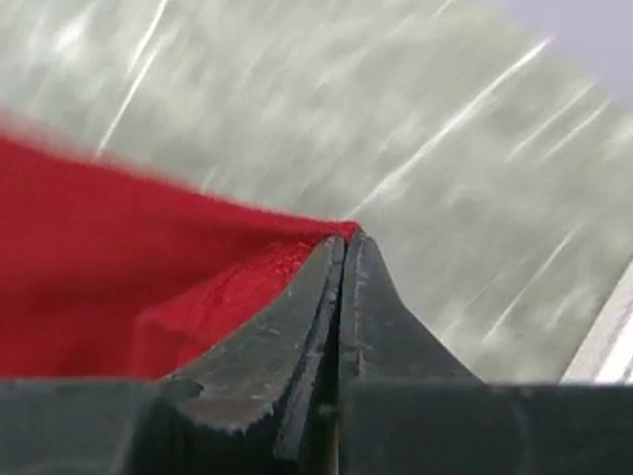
Operator: For this photo, is the point at (x=86, y=54) or the point at (x=329, y=322) closer to the camera?
Robot: the point at (x=329, y=322)
Operator: what depth is the point at (x=594, y=54) at
Give it in millimetres. Roughly is fine.
Robot: 495 mm
Operator: is the camera less than 770 mm away from the point at (x=23, y=128)
(yes/no)
Robot: yes
Operator: Work out how far the point at (x=402, y=310) is from the camera's viewpoint. Give it in millimetres. Roughly is fine.
Robot: 105 mm
